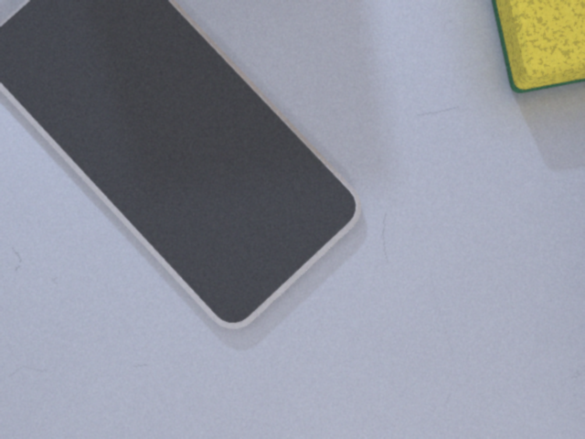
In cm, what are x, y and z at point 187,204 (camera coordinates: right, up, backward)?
(-3.8, 0.5, -39.0)

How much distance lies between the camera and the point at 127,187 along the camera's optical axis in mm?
391

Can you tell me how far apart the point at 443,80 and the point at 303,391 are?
0.13m

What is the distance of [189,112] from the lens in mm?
394

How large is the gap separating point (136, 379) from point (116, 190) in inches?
2.71

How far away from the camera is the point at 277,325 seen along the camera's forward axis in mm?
394

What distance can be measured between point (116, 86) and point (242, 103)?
0.05 metres

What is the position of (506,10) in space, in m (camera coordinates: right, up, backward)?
(0.077, 0.075, -0.387)

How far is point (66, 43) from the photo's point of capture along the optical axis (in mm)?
397

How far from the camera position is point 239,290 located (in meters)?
0.39

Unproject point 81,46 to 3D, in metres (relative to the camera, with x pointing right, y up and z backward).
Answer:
(-0.077, 0.064, -0.397)

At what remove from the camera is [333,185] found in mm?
391

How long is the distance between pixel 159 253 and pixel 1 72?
8.9cm

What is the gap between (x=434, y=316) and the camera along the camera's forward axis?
395mm

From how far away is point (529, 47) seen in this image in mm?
377

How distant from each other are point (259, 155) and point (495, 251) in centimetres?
9.4

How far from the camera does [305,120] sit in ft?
1.32
